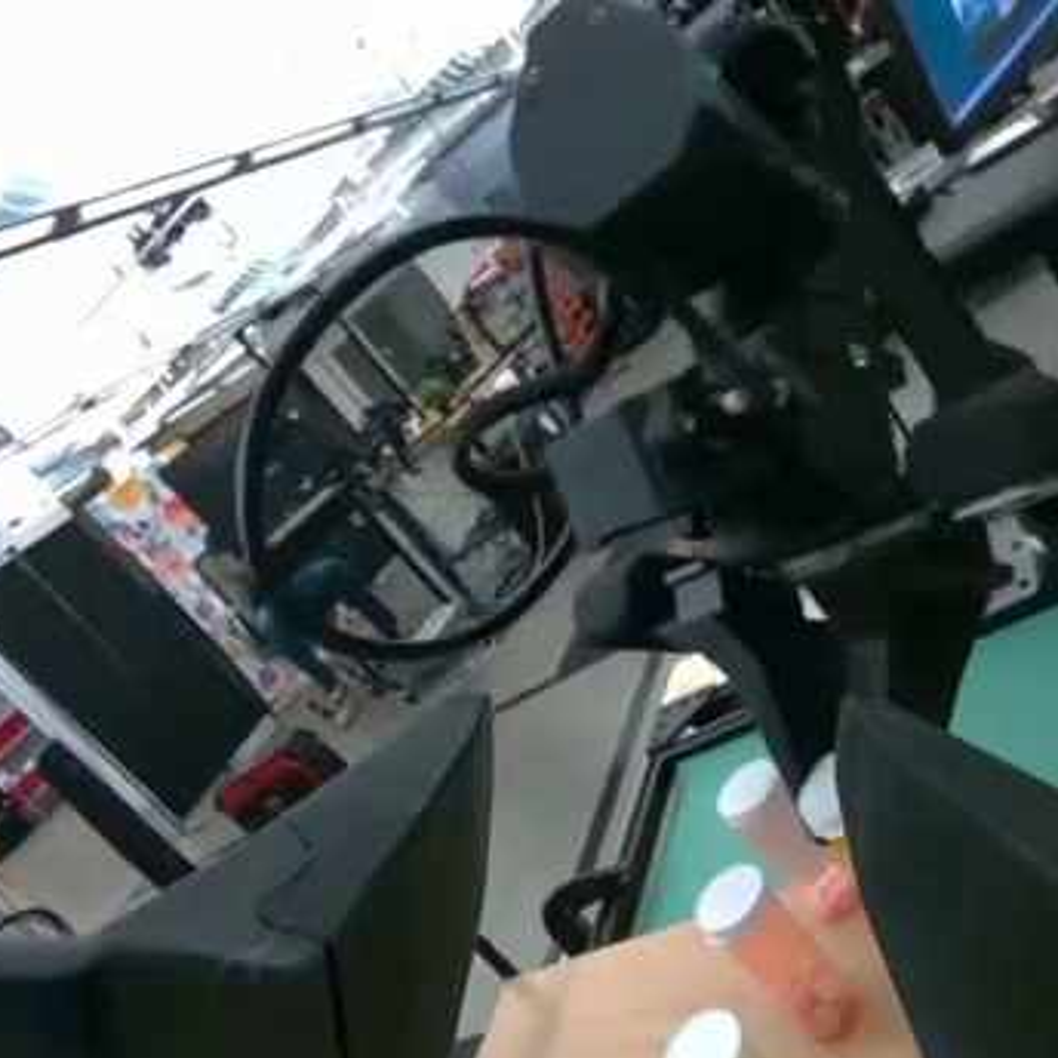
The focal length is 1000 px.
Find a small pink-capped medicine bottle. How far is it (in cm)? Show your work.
Position in the image: (742, 918)
Opposite edges: (715, 881), (840, 1036)
Apparent span = √((840 − 715)² + (1036 − 881)²) = 199 px
Real span ≈ 6.5 cm
Distance = focal length × real span / apparent span = 1000 × 6.5 / 199 = 32.7 cm
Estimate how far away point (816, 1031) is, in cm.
32.6
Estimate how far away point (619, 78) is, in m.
0.256
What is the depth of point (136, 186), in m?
4.093
